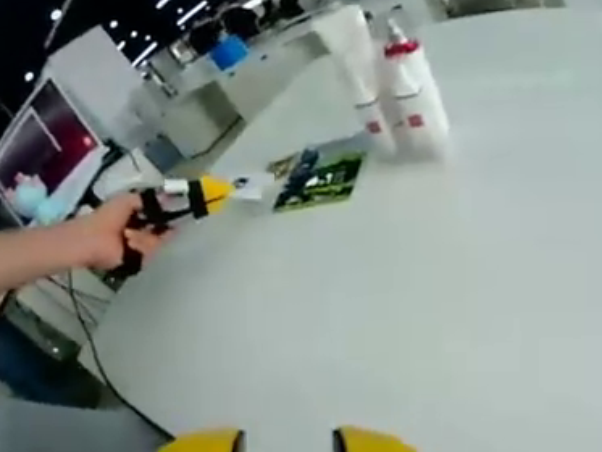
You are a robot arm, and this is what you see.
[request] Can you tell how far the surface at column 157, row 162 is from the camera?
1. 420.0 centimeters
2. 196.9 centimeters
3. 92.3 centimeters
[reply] 1. 420.0 centimeters
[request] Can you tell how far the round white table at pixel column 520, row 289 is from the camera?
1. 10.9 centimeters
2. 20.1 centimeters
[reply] 2. 20.1 centimeters
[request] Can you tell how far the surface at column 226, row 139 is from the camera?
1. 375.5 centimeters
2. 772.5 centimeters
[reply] 1. 375.5 centimeters
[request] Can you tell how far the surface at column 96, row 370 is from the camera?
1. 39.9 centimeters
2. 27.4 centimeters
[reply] 1. 39.9 centimeters
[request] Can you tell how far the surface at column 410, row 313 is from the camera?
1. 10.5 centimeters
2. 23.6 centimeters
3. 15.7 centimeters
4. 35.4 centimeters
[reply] 2. 23.6 centimeters
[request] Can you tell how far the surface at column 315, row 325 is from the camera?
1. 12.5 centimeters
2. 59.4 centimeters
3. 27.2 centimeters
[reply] 3. 27.2 centimeters
